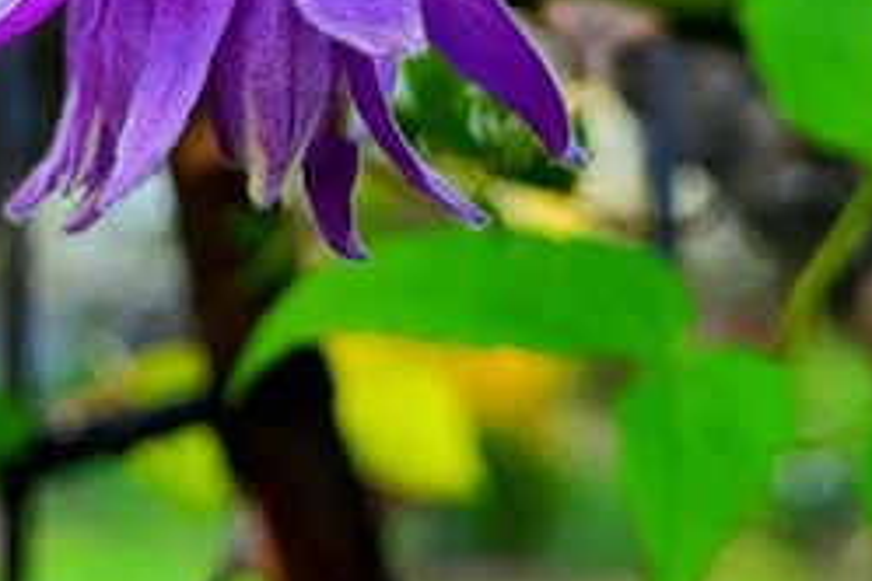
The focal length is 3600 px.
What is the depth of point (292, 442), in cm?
34.9
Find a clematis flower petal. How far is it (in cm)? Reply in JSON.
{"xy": [162, 19], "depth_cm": 24.6}
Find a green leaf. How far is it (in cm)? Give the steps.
Position in the image: (485, 299)
Edge pixels: (260, 320), (684, 288)
Size in the image = sqrt((684 - 260)^2 + (320 - 288)^2) = 425 px
Actual size ≈ 3.2 cm
Distance = focal length * actual size / size in the image = 3600 * 3.2 / 425 = 27.1 cm
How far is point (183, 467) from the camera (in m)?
0.444
